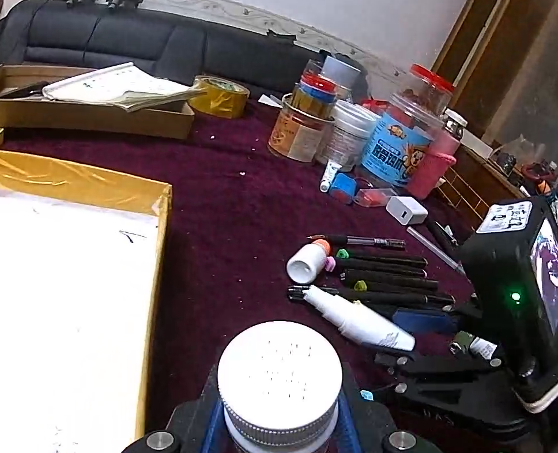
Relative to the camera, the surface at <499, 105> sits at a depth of 143 cm.
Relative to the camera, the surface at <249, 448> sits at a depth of 8 cm.
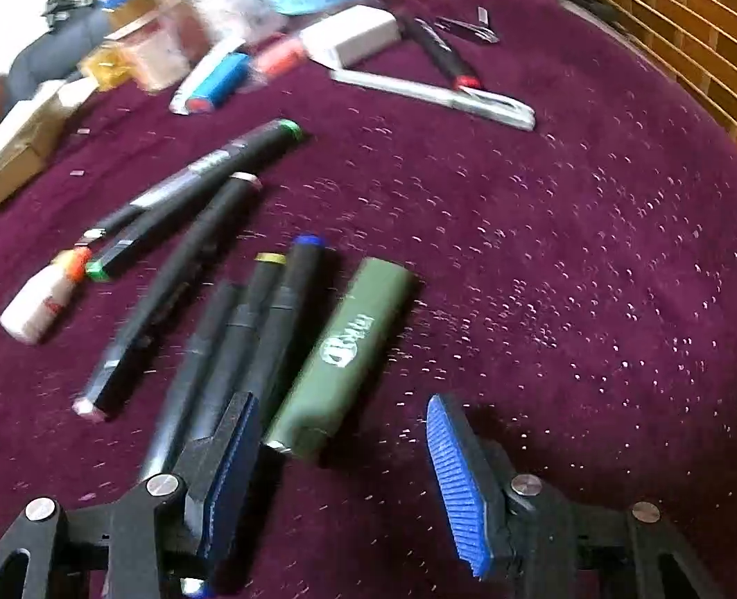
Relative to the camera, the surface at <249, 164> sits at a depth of 23 cm.
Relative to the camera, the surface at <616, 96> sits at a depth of 18 cm.
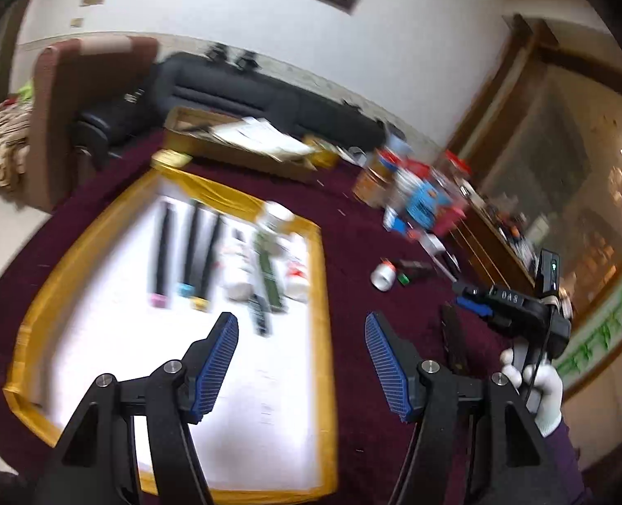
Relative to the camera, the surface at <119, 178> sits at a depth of 26 cm.
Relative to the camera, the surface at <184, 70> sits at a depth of 110 cm.
